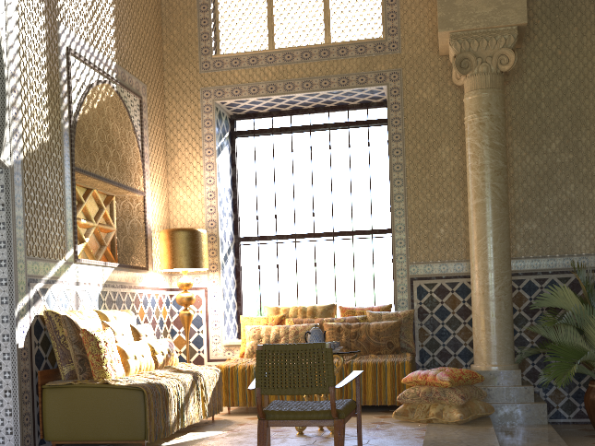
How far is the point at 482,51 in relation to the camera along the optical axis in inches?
470

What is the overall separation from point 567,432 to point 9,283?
7.72m

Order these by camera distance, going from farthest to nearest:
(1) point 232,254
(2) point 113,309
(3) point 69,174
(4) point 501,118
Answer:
(1) point 232,254, (4) point 501,118, (2) point 113,309, (3) point 69,174

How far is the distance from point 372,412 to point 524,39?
610 cm

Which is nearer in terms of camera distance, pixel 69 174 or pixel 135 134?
pixel 69 174

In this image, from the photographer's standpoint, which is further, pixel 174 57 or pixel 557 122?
pixel 174 57

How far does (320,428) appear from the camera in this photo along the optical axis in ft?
32.1

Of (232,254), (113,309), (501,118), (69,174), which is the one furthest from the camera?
(232,254)

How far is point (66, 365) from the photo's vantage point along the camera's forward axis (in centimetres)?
902

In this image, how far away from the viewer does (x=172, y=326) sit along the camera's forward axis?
527 inches

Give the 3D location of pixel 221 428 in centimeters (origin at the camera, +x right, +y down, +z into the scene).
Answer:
(-98, 264, 1032)

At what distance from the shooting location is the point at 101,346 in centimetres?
895

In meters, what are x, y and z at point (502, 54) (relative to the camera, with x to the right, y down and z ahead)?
(2.88, -2.35, 11.90)

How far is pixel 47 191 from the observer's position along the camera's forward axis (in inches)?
376

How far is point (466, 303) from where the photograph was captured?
12.6 meters

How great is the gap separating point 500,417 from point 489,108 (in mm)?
4367

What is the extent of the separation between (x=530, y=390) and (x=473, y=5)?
5.43 meters

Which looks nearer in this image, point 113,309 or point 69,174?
point 69,174

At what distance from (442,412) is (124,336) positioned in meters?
4.07

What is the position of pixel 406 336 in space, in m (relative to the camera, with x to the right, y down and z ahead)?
(1.63, 1.70, 12.15)

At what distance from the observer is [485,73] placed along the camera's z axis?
1195 centimetres

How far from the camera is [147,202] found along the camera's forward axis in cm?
1265

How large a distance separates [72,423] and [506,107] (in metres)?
7.99
